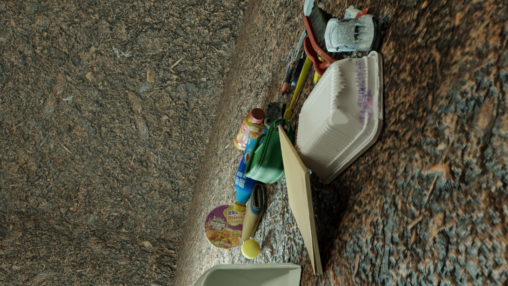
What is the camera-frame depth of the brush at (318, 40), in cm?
71.0
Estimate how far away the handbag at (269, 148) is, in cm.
90.0
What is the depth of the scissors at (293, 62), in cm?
93.6
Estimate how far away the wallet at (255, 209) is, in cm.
99.8
